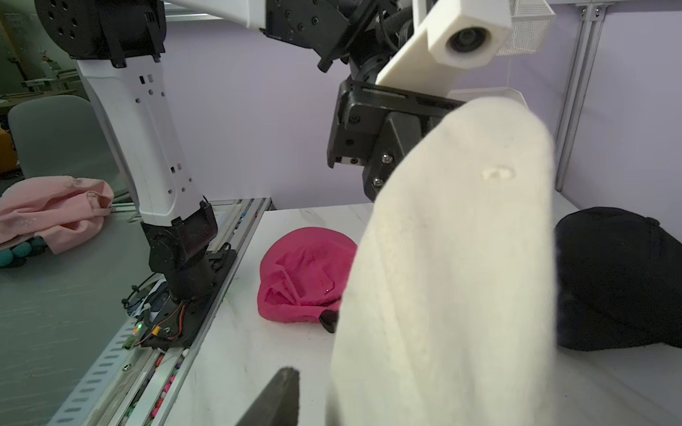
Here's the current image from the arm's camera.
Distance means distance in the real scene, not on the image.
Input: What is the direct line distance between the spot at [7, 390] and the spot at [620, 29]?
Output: Around 1083 mm.
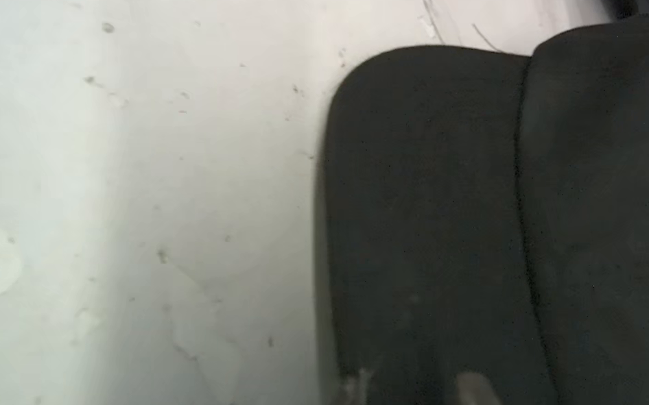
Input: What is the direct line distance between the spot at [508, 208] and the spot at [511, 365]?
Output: Around 51 mm.
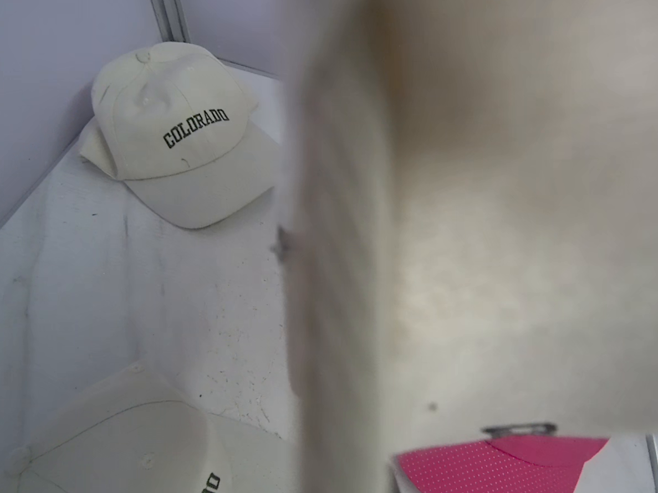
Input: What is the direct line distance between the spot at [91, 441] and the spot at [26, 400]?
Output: Around 156 mm.
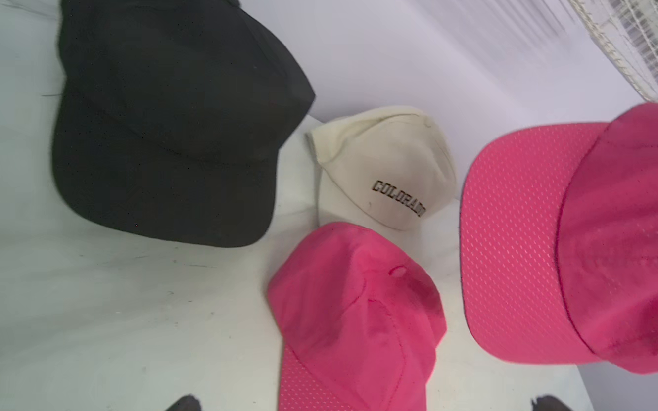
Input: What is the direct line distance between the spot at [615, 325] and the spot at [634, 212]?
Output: Around 67 mm.
